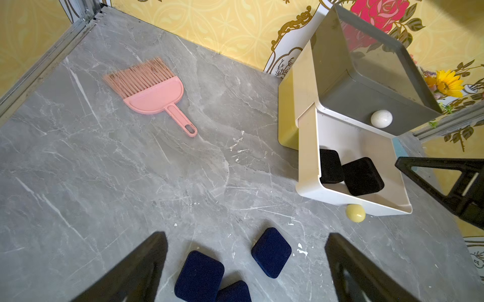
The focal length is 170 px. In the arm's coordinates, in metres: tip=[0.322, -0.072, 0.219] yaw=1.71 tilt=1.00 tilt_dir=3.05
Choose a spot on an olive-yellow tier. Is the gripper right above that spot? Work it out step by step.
Olive-yellow tier: pixel (286, 113)
Spot straight below the gripper: (197, 242)
Offset right in the picture ≈ 0.175 m
Offset up in the picture ≈ 0.261 m
Picture right, in the arm's axes = (cos(yaw), sin(yaw)) = (cos(1.71), sin(1.71)) = (-0.139, 0.990)
Picture up, in the arm's axes = (-sin(yaw), cos(yaw)) = (-0.990, -0.139)
Move = offset right × picture right + offset up × picture up = 0.175 × (-0.139, 0.990) + 0.261 × (-0.990, -0.139) = (-0.283, 0.137) m
Target = tip + move = (0.322, -0.072) + (-0.283, 0.137) = (0.039, 0.065) m
Distance to move = √((-0.283)² + 0.137²) = 0.314 m
Lined up (within 0.02 m)? 0.314 ≥ 0.02, so no
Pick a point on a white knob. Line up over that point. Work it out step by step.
White knob: pixel (381, 118)
Spot straight below the gripper: (197, 242)
Offset right in the picture ≈ 0.264 m
Offset up in the picture ≈ 0.173 m
Picture right, in the arm's axes = (cos(yaw), sin(yaw)) = (cos(1.71), sin(1.71)) = (-0.139, 0.990)
Picture up, in the arm's axes = (-sin(yaw), cos(yaw)) = (-0.990, -0.139)
Move = offset right × picture right + offset up × picture up = 0.264 × (-0.139, 0.990) + 0.173 × (-0.990, -0.139) = (-0.208, 0.237) m
Target = tip + move = (0.322, -0.072) + (-0.208, 0.237) = (0.114, 0.165) m
Distance to move = √((-0.208)² + 0.237²) = 0.315 m
Lined up before the move (within 0.02 m)? 0.315 ≥ 0.02, so no
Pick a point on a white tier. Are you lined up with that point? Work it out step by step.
White tier: pixel (309, 162)
Spot straight below the gripper: (197, 242)
Offset right in the picture ≈ 0.158 m
Offset up in the picture ≈ 0.111 m
Picture right, in the arm's axes = (cos(yaw), sin(yaw)) = (cos(1.71), sin(1.71)) = (-0.139, 0.990)
Picture up, in the arm's axes = (-sin(yaw), cos(yaw)) = (-0.990, -0.139)
Move = offset right × picture right + offset up × picture up = 0.158 × (-0.139, 0.990) + 0.111 × (-0.990, -0.139) = (-0.132, 0.141) m
Target = tip + move = (0.322, -0.072) + (-0.132, 0.141) = (0.190, 0.069) m
Distance to move = √((-0.132)² + 0.141²) = 0.193 m
Lined up (within 0.02 m)? 0.193 ≥ 0.02, so no
